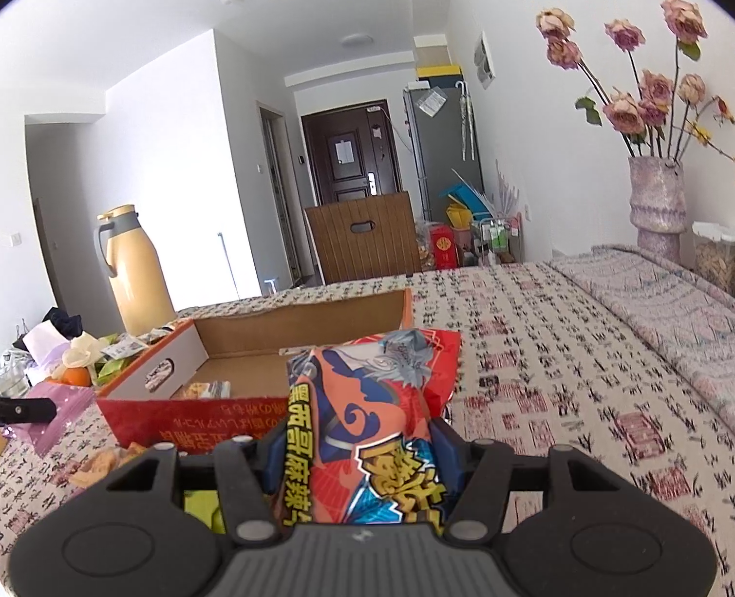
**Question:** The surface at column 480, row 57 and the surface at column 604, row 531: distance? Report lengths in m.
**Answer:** Just about 2.653 m.

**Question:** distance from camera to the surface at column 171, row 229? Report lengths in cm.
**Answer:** That's 291.3 cm.

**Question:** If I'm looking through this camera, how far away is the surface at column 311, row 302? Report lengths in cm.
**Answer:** 47.7 cm from the camera.

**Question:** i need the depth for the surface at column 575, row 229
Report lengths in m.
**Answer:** The surface at column 575, row 229 sits about 1.257 m away.

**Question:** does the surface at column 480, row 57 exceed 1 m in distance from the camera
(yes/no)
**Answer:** yes

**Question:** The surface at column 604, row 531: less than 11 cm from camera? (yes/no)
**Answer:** yes

